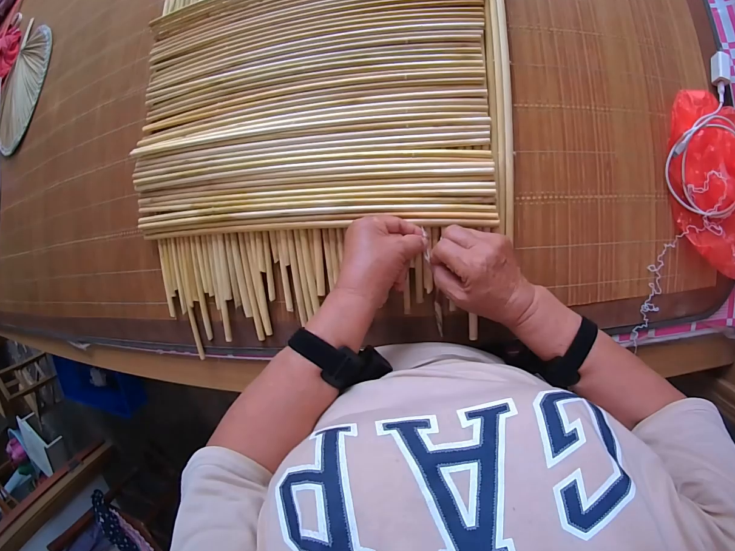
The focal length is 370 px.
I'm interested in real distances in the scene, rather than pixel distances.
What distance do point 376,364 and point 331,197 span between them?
0.187 m

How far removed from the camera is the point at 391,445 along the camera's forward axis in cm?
20.6

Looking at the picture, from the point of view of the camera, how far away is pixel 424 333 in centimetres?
44.4

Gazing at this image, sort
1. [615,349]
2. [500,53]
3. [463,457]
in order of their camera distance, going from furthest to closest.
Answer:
1. [500,53]
2. [615,349]
3. [463,457]

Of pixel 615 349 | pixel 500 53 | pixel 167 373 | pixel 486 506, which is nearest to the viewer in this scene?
pixel 486 506

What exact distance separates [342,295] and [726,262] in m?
0.470

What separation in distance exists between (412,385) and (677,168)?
16.58 inches

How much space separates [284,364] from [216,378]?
10.78 inches

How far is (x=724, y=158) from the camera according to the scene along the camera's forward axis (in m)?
0.301

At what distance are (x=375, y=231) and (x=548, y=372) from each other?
0.228m

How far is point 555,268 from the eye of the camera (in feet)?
1.331

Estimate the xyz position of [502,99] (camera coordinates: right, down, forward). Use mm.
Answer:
(147, -202, 370)

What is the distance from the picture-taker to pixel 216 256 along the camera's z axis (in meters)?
0.462

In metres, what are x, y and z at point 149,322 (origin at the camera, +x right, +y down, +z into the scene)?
(-0.345, 0.073, 0.507)

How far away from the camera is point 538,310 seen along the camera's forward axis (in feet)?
1.100

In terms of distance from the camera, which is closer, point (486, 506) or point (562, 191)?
point (486, 506)

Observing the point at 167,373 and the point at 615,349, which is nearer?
the point at 615,349

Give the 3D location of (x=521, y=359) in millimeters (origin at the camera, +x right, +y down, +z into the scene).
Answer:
(179, 102, 407)

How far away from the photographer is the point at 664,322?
1.272ft

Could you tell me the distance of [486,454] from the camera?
192 millimetres

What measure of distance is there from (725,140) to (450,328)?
0.445 meters

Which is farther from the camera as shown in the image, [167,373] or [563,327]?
[167,373]

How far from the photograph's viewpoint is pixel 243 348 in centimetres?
48.9
